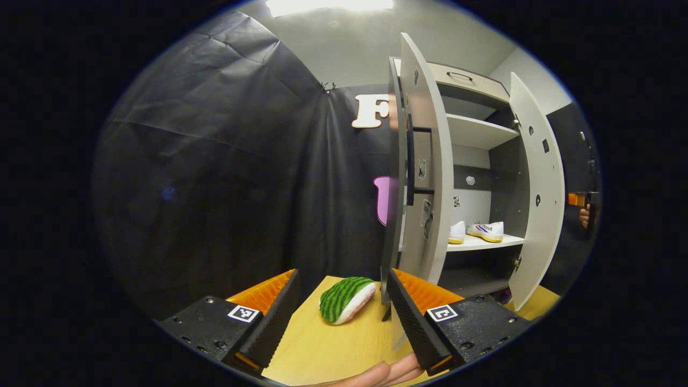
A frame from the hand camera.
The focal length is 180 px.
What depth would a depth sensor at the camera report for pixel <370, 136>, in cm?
93.6 centimeters
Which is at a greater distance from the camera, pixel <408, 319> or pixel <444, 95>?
pixel <444, 95>
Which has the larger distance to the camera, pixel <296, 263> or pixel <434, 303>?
pixel <296, 263>
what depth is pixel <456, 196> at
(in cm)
61.0 centimeters
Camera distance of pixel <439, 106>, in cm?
17.0 centimeters
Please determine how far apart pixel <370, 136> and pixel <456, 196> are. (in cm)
60.7 centimeters
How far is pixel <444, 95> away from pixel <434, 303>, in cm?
71.3 centimeters
